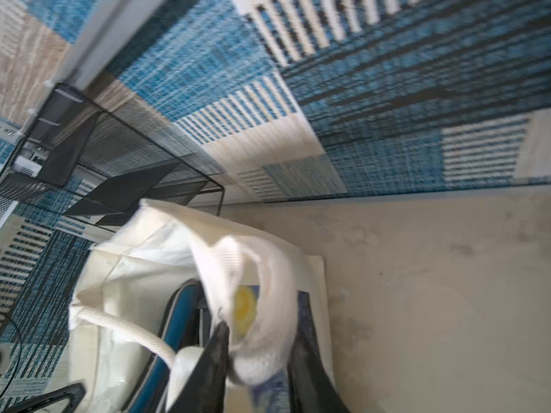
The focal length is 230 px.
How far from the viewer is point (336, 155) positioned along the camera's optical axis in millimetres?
362

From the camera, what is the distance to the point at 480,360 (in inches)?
10.47

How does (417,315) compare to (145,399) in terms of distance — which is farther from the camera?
(417,315)

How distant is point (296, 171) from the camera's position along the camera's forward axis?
0.426 metres

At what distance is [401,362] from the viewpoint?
0.296 meters

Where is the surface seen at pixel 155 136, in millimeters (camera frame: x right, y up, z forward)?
(-229, 124, 426)

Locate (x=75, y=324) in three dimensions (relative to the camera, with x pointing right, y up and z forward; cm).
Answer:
(-25.4, -13.9, 27.8)

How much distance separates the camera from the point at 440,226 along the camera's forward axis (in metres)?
0.335

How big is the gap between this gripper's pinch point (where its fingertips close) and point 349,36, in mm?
240

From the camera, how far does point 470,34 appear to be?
0.198m

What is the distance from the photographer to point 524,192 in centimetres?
30.7

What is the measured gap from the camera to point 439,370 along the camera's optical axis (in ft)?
0.913

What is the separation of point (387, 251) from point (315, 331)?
0.514ft

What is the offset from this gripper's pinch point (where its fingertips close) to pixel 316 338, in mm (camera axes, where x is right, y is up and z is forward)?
(53, -93, 180)

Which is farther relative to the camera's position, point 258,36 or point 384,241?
point 384,241

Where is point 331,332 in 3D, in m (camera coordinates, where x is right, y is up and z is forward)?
(0.080, -0.171, 0.346)

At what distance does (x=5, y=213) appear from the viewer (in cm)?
44.6

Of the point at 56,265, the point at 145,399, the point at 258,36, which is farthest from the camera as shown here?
the point at 56,265

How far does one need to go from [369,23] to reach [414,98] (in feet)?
0.305

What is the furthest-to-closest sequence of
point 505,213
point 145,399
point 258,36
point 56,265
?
point 56,265 → point 505,213 → point 145,399 → point 258,36

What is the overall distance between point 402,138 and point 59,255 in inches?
31.62

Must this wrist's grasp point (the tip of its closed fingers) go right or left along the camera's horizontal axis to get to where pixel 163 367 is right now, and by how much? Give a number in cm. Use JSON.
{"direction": "left", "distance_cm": 13.3}

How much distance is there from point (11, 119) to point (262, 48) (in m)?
0.601

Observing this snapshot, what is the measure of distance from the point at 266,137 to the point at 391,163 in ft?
0.619

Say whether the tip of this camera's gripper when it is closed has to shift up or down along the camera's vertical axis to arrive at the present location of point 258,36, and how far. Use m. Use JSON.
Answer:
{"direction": "up", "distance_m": 0.208}

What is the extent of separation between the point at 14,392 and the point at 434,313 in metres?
0.873

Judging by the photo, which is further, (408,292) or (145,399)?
(408,292)
